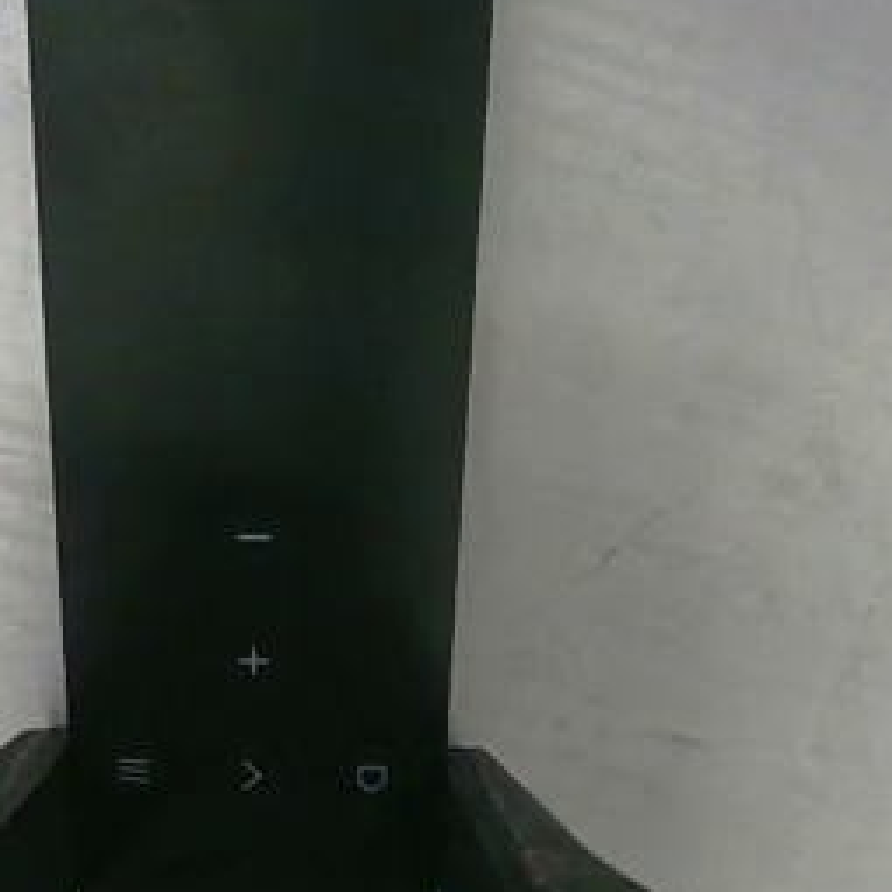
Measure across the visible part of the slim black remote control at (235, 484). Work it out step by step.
True size ≈ 3.7 cm
Edges: (57, 484), (459, 484)
Apparent size = 459 - 57 = 402 px
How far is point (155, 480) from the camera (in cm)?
12.7
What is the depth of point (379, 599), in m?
0.13
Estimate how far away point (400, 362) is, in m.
0.12
